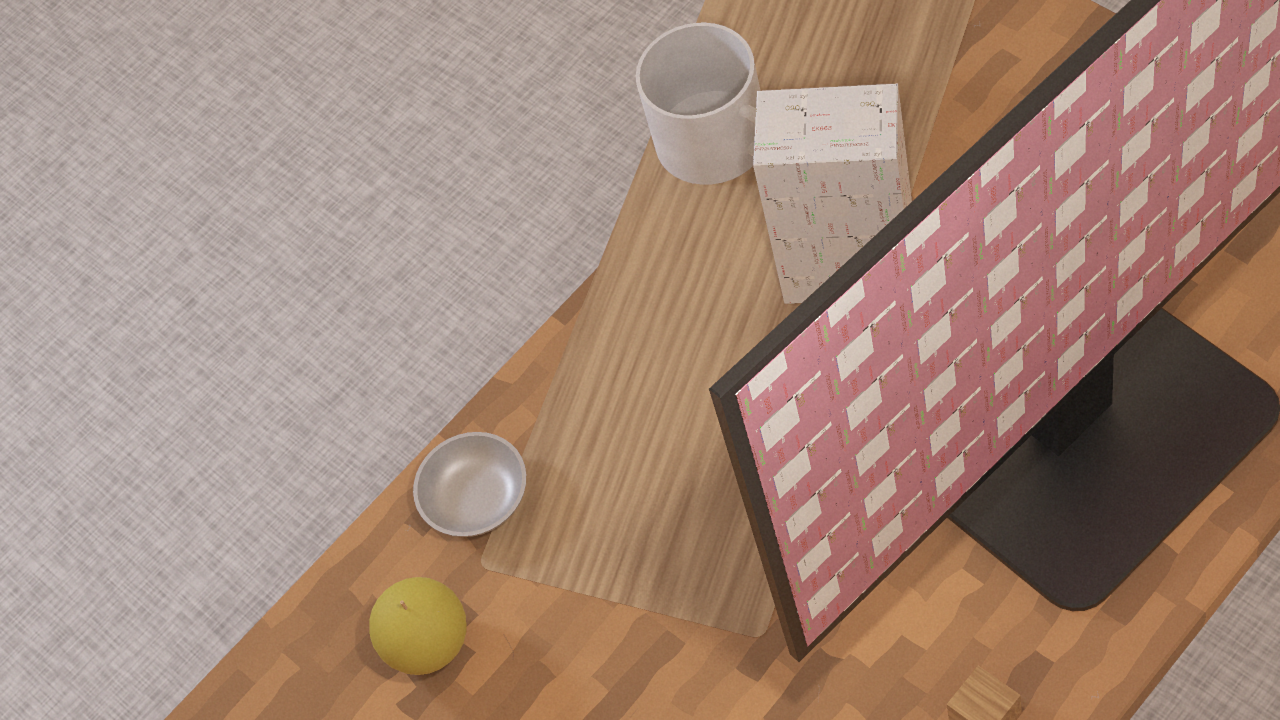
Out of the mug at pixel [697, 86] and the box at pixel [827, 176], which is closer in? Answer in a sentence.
The nearer one is the box.
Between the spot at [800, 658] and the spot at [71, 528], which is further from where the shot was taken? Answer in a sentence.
The spot at [71, 528] is more distant.
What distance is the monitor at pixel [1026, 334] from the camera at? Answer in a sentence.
Its depth is about 4.1 ft.
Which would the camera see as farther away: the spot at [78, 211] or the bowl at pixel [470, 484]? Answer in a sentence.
I think the spot at [78, 211].
